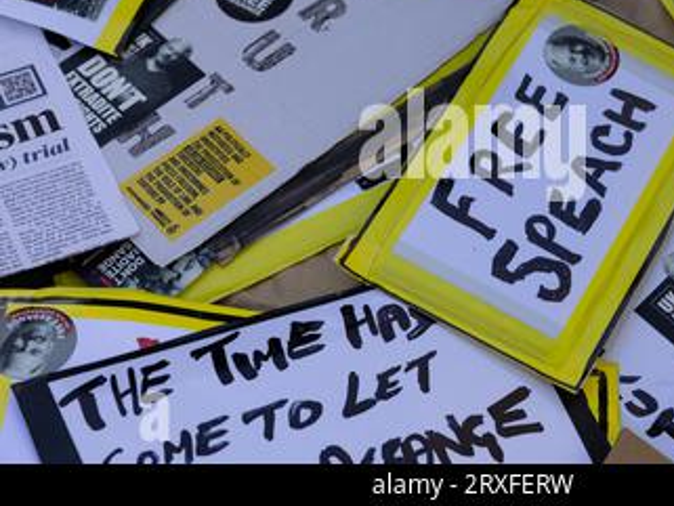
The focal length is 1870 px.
Can you tell how far the spot at (410, 408) is from the camera, in cm? Digits only.
119
distance camera the round badge at (580, 57)
[cm] Digits only.
129
What's the depth to the spot at (603, 315), in cm? Digits only.
121
From the round badge at (580, 57), how far is the spot at (410, 408), in cm? Digits only.
27
How far does the camera sit from the spot at (450, 158), in cm? Digits only.
125
Please compute the straight-line distance between the spot at (301, 273) and the spot at (450, 158). [cm] Digits only.
13
I'd like the distance from the camera to the spot at (301, 273). [cm] Digits only.
125
